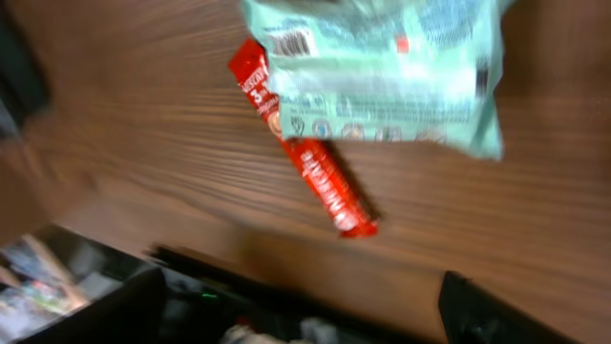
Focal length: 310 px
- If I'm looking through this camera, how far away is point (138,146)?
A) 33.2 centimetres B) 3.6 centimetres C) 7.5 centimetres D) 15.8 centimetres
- A) 33.2 centimetres
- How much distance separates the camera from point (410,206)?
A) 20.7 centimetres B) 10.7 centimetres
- A) 20.7 centimetres
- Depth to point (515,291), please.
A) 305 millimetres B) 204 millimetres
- B) 204 millimetres
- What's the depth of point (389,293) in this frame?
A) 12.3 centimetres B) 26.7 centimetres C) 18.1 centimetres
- B) 26.7 centimetres
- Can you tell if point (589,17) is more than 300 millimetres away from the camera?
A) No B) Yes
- A) No
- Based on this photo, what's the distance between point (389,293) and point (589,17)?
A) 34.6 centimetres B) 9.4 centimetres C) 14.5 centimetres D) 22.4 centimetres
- D) 22.4 centimetres
